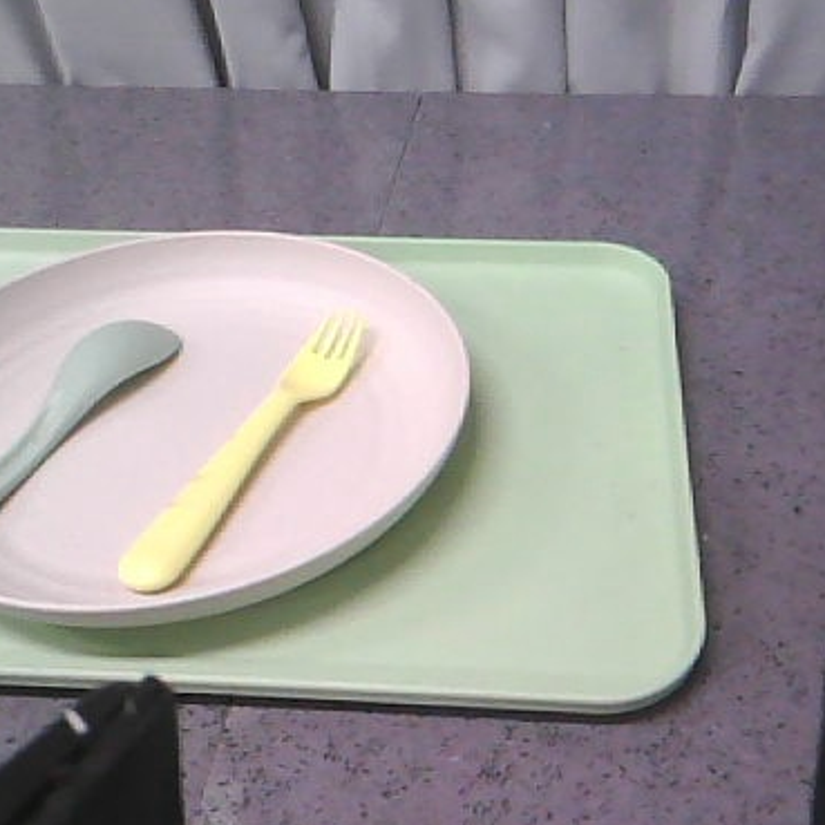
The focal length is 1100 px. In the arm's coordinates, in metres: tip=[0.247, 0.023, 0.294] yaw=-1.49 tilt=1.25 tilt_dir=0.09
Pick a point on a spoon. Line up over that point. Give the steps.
Spoon: at (115, 354)
Where the gripper would land: below the image
Error right in the image ≈ -0.158 m
Error up in the image ≈ 0.308 m
Image right, in the arm's axes = (cos(yaw), sin(yaw)) = (cos(-1.49), sin(-1.49)) = (0.081, -0.997)
Image up, in the arm's axes = (-sin(yaw), cos(yaw)) = (0.997, 0.081)
Move = error right × image right + error up × image up = -0.158 × (0.081, -0.997) + 0.308 × (0.997, 0.081) = (0.294, 0.182) m
Goal = tip + move = (0.247, 0.023) + (0.294, 0.182) = (0.541, 0.205) m
Distance to move = √(0.294² + 0.182²) = 0.346 m
Lined up before moving (within 0.02 m)? 0.346 ≥ 0.02, so no
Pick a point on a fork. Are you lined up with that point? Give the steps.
Fork: at (166, 551)
Where the gripper would land: below the image
Error right in the image ≈ -0.117 m
Error up in the image ≈ 0.202 m
Image right, in the arm's axes = (cos(yaw), sin(yaw)) = (cos(-1.49), sin(-1.49)) = (0.081, -0.997)
Image up, in the arm's axes = (-sin(yaw), cos(yaw)) = (0.997, 0.081)
Move = error right × image right + error up × image up = -0.117 × (0.081, -0.997) + 0.202 × (0.997, 0.081) = (0.192, 0.133) m
Goal = tip + move = (0.247, 0.023) + (0.192, 0.133) = (0.439, 0.156) m
Distance to move = √(0.192² + 0.133²) = 0.234 m
Lined up (within 0.02 m)? 0.234 ≥ 0.02, so no
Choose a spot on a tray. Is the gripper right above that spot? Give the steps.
Tray: at (537, 584)
Where the gripper would land: below the image
Error right in the image ≈ 0.010 m
Error up in the image ≈ 0.193 m
Image right, in the arm's axes = (cos(yaw), sin(yaw)) = (cos(-1.49), sin(-1.49)) = (0.081, -0.997)
Image up, in the arm's axes = (-sin(yaw), cos(yaw)) = (0.997, 0.081)
Move = error right × image right + error up × image up = 0.010 × (0.081, -0.997) + 0.193 × (0.997, 0.081) = (0.193, 0.006) m
Goal = tip + move = (0.247, 0.023) + (0.193, 0.006) = (0.440, 0.029) m
Distance to move = √(0.193² + 0.006²) = 0.193 m
Lined up (within 0.02 m)? 0.193 ≥ 0.02, so no
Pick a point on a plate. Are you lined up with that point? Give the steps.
Plate: at (244, 298)
Where the gripper would land: below the image
Error right in the image ≈ -0.113 m
Error up in the image ≈ 0.359 m
Image right, in the arm's axes = (cos(yaw), sin(yaw)) = (cos(-1.49), sin(-1.49)) = (0.081, -0.997)
Image up, in the arm's axes = (-sin(yaw), cos(yaw)) = (0.997, 0.081)
Move = error right × image right + error up × image up = -0.113 × (0.081, -0.997) + 0.359 × (0.997, 0.081) = (0.349, 0.142) m
Goal = tip + move = (0.247, 0.023) + (0.349, 0.142) = (0.596, 0.165) m
Distance to move = √(0.349² + 0.142²) = 0.377 m
Lined up (within 0.02 m)? 0.377 ≥ 0.02, so no
